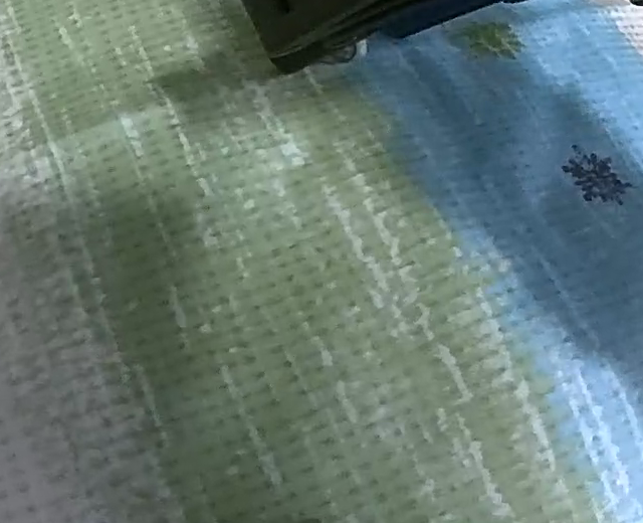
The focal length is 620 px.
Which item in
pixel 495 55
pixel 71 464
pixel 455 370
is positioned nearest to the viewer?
pixel 71 464

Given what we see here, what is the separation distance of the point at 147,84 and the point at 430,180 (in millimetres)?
81

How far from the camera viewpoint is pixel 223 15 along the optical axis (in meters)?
0.181

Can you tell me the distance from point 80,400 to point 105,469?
1.6cm

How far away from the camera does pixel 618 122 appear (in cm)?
18.4

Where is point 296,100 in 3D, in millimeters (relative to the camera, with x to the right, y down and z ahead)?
(-6, -45, 167)

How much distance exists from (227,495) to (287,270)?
5.3 centimetres

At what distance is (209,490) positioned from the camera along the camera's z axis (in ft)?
0.383

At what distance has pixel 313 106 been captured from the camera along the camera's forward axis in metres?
0.167

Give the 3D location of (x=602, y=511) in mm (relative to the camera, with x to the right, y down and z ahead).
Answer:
(67, 54, 125)

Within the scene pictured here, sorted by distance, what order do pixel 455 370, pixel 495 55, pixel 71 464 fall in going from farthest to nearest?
1. pixel 495 55
2. pixel 455 370
3. pixel 71 464

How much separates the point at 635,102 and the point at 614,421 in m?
0.116

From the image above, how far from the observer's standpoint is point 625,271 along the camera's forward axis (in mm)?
156

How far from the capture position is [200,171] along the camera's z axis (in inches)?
5.99

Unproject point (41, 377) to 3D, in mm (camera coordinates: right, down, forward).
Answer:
(-61, 23, 122)

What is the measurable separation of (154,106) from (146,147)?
14 millimetres

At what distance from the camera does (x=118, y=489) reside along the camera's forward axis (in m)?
0.114

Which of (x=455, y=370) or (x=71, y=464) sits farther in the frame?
(x=455, y=370)

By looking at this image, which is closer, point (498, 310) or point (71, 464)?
point (71, 464)

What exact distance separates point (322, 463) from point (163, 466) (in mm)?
33

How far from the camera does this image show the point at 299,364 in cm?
13.2

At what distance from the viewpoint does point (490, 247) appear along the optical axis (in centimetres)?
15.2

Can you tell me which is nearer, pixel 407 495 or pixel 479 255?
pixel 407 495
